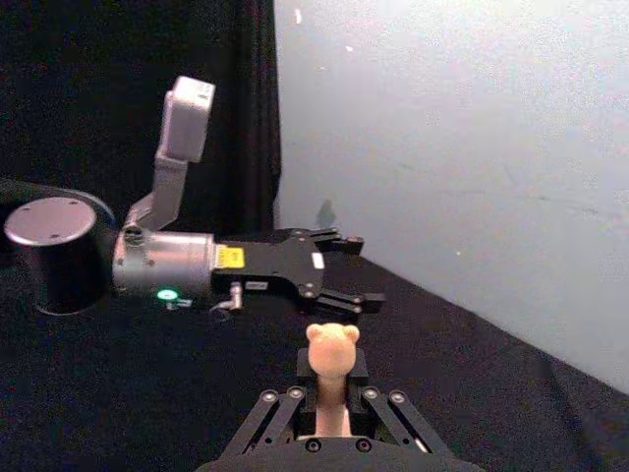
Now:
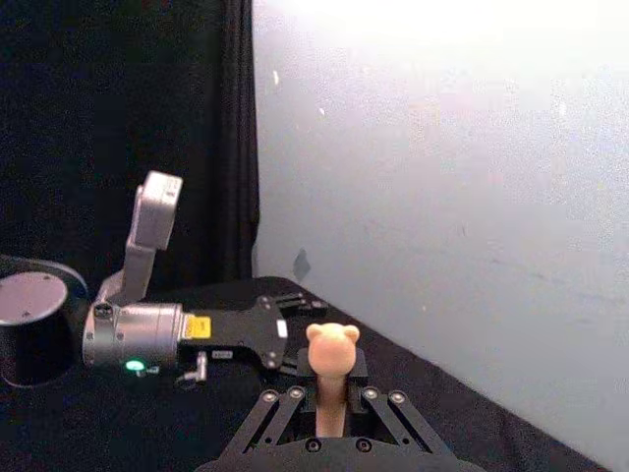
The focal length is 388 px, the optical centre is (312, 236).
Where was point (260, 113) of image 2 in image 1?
[282, 56]
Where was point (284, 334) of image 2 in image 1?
[320, 266]
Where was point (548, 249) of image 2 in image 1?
[608, 182]
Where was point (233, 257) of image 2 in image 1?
[254, 209]
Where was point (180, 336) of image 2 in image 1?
[213, 266]
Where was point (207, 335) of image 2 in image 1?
[241, 265]
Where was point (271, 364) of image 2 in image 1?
[309, 294]
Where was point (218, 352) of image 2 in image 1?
[252, 283]
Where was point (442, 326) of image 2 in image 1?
[479, 272]
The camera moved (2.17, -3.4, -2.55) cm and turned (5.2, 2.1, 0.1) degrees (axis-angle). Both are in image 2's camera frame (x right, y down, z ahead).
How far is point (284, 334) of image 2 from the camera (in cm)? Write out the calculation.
Match in image 1: (320, 266)
Lens distortion: small
Corrected for the turn = (320, 266) rotated by (-5.2, -2.1, -0.1) degrees = (306, 302)
Shift in y = 302 - 334 = -32 px
Pixels from centre = 302 - 236 = 66 px
Depth = (focal length * move down - pixels from centre * move ahead) / shift = (388 * (-3.4) - 66 * (-2.55)) / (-32) = (-1319.2 - (-168.3)) / (-32) = -1150.9 / (-32) = 36.0 cm
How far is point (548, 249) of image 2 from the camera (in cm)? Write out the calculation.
Match in image 1: (608, 182)
Lens distortion: small
Corrected for the turn = (608, 182) rotated by (-5.2, -2.1, -0.1) degrees = (584, 218)
Shift in x = 584 - 548 = 36 px
Pixels from centre = 584 - 312 = 272 px
Depth = (focal length * move right - pixels from centre * move ahead) / shift = (388 * 2.17 - 272 * (-2.55)) / 36 = (841.96 - (-693.6)) / 36 = 1535.56 / 36 = 42.7 cm
